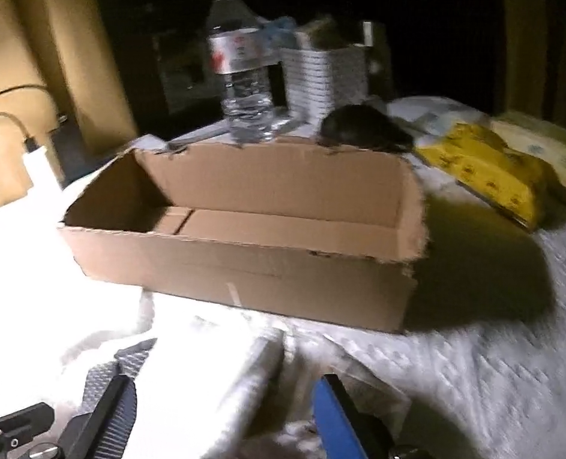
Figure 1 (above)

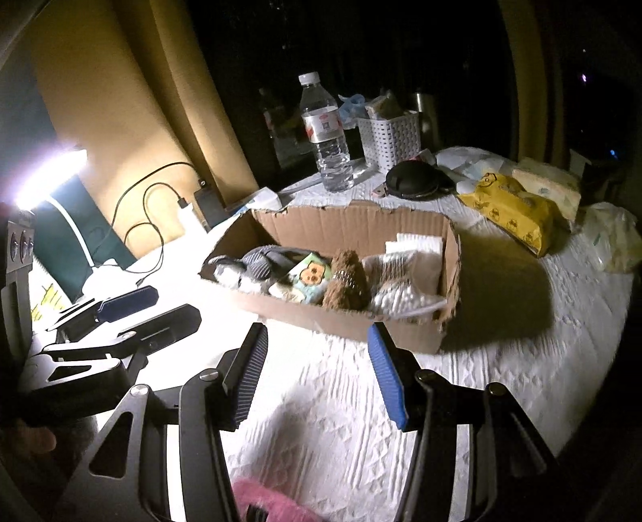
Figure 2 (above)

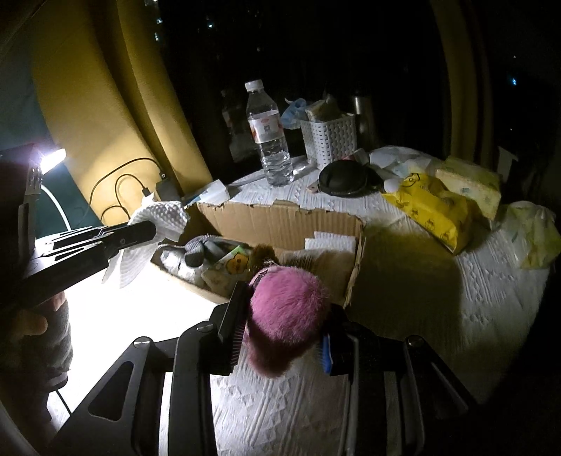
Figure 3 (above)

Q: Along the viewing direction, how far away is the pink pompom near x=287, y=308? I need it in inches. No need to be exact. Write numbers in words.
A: three inches
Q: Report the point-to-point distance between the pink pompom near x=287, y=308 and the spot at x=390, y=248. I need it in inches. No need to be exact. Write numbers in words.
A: nine inches
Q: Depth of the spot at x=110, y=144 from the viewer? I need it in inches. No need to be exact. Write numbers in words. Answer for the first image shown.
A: eighteen inches
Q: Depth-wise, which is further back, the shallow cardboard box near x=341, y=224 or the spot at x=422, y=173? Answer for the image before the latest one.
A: the spot at x=422, y=173
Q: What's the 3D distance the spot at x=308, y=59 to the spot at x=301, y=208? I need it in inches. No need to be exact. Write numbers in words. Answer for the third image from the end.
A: ten inches
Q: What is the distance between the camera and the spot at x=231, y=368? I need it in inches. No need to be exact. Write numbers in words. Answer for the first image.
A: six inches
